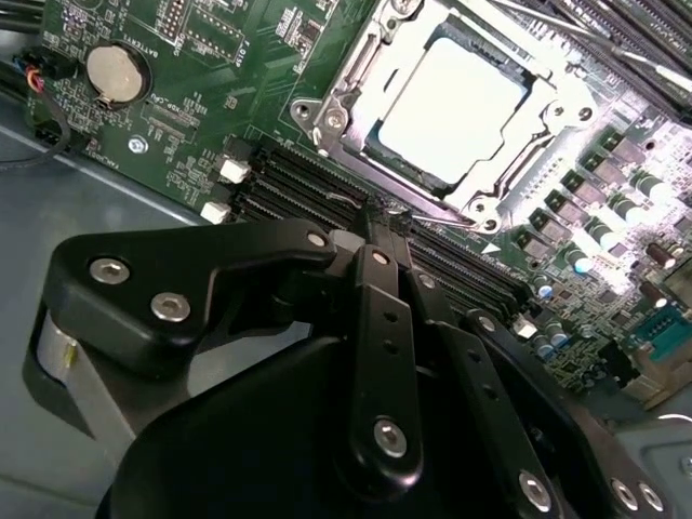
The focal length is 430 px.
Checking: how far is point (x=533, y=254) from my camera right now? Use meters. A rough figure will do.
Looks like 0.19 metres.
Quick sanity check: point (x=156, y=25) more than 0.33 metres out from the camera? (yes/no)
no
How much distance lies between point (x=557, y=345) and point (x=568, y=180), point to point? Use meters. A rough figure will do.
I'd say 0.09 metres.
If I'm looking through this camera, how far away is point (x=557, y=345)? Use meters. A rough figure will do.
Depth: 0.22 metres.
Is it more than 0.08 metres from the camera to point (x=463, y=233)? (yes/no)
yes
